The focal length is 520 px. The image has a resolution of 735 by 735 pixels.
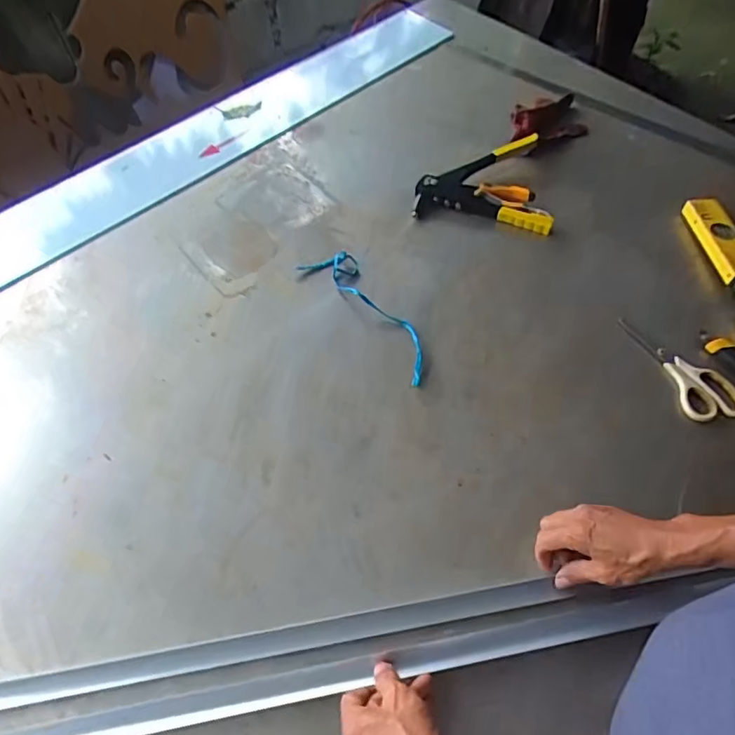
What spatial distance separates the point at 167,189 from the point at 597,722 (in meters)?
1.043

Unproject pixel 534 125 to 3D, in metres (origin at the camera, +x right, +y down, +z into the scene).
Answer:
(0.331, -0.480, 1.038)

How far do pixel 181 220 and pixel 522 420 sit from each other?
25.99 inches

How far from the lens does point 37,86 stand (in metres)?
1.363

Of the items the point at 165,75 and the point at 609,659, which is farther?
the point at 165,75

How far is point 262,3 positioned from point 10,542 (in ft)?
5.631

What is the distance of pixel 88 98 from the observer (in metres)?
1.476

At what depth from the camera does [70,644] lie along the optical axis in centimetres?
56.5

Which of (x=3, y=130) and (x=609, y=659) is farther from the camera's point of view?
(x=3, y=130)

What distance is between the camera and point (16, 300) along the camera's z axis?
825mm

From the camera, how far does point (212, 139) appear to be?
1.007 m

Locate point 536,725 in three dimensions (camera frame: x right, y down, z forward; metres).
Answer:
(0.168, 0.356, 0.521)

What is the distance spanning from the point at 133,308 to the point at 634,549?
74.5cm

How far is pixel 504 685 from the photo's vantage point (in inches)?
21.10

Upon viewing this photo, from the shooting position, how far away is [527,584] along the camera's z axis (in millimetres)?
583

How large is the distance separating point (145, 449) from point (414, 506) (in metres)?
0.359

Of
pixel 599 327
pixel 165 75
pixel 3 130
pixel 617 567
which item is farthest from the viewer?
pixel 165 75

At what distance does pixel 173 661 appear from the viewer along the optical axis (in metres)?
0.553

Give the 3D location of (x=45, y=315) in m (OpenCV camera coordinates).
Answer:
(-0.492, -0.080, 0.802)

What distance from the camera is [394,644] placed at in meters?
0.558

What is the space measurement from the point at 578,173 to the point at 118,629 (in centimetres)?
102.5

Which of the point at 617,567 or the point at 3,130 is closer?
the point at 617,567

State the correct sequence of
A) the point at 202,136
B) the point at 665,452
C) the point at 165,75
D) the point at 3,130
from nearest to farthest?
the point at 665,452
the point at 202,136
the point at 3,130
the point at 165,75
